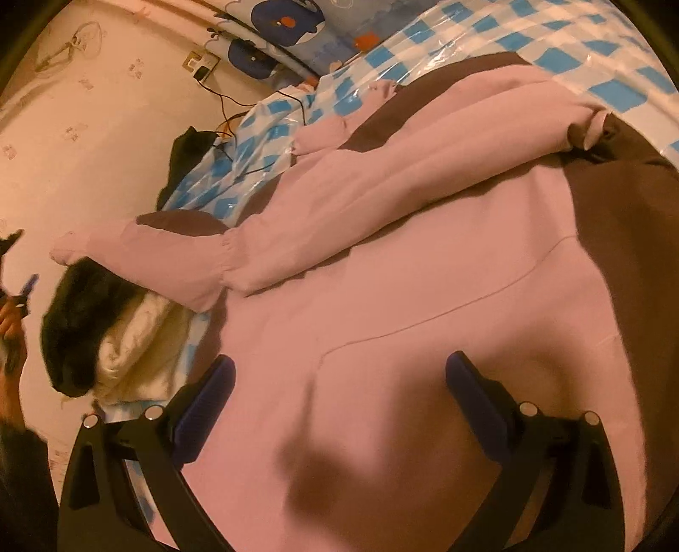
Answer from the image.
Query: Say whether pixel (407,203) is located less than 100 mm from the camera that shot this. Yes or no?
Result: No.
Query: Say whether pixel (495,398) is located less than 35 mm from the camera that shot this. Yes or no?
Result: No.
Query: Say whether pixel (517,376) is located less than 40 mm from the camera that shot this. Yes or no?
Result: No.
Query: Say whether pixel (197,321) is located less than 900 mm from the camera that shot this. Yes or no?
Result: Yes.
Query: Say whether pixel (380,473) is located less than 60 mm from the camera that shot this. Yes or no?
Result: No.
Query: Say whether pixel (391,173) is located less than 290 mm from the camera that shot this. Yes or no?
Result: Yes.
